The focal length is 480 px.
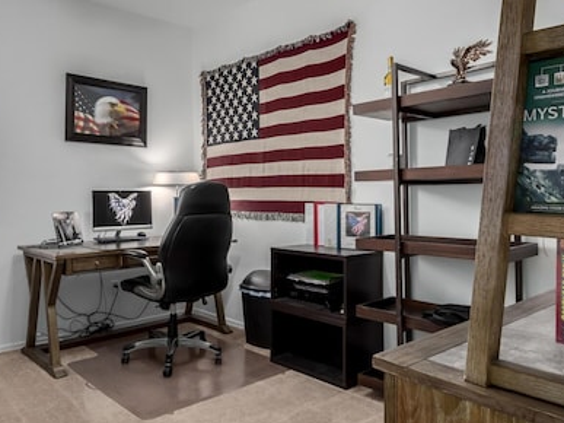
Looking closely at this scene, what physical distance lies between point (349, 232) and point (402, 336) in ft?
2.49

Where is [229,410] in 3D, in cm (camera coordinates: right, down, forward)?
(-27, 100, 244)

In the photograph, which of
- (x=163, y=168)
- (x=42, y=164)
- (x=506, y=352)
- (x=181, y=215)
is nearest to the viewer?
(x=506, y=352)

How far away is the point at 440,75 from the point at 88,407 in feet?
8.49

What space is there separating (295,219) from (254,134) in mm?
784

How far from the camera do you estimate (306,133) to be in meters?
3.47

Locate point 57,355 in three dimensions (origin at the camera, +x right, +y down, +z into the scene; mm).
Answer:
(-1385, 887, 2813)

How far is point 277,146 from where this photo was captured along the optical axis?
367cm

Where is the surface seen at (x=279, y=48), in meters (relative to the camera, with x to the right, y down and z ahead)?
(-0.03, -1.23, 3.59)

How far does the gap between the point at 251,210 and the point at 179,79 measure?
1.42 m

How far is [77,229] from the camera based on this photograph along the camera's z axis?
3282mm

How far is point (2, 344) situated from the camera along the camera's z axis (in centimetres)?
312

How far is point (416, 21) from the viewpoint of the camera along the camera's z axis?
289cm

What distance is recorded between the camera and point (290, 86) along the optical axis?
11.6 feet

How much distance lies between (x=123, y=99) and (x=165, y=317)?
1899 millimetres

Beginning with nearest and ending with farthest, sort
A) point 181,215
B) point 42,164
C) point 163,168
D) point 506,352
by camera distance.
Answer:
point 506,352, point 181,215, point 42,164, point 163,168

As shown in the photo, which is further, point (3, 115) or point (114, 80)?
point (114, 80)

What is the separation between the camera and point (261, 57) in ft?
12.2

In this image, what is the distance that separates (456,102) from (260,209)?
175 cm

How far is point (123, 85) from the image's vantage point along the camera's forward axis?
3768 millimetres

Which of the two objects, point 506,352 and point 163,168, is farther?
point 163,168

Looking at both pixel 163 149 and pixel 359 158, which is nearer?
pixel 359 158

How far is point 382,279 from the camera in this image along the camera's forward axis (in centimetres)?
310
